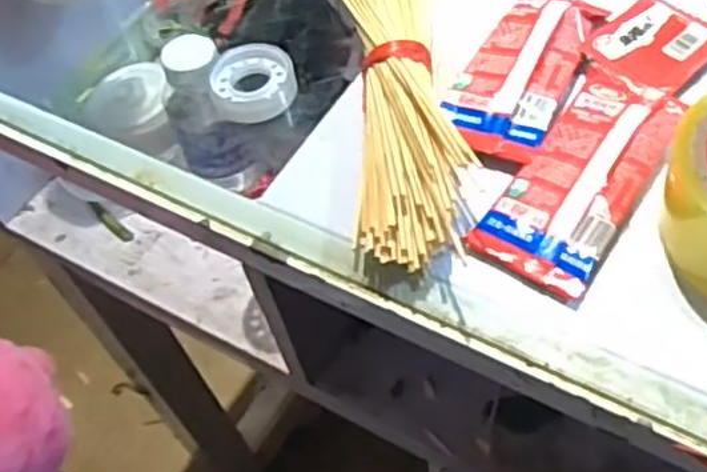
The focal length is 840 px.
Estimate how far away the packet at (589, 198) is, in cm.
43.3
